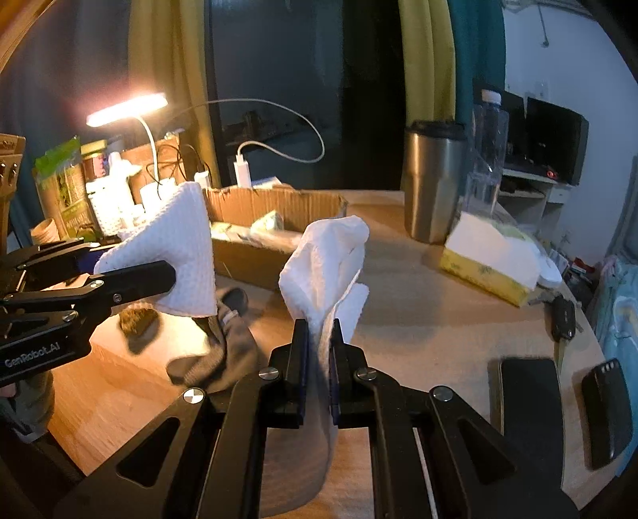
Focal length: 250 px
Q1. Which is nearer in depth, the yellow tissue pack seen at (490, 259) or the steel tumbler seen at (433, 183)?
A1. the yellow tissue pack

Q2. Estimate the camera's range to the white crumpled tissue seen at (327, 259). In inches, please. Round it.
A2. 6 inches

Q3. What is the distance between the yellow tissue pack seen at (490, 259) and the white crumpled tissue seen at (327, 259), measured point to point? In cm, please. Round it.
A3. 20 centimetres

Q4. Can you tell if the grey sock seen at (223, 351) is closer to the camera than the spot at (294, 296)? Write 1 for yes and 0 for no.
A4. 0

